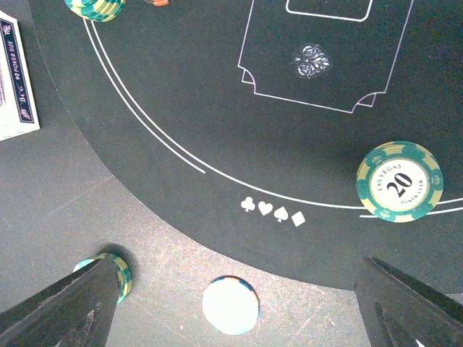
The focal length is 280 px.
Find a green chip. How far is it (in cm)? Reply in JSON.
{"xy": [399, 175], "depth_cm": 14.4}
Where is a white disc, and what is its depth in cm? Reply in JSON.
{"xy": [230, 303], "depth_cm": 19.1}
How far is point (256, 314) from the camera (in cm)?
18.7
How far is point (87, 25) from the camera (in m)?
0.205
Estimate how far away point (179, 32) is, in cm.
18.5
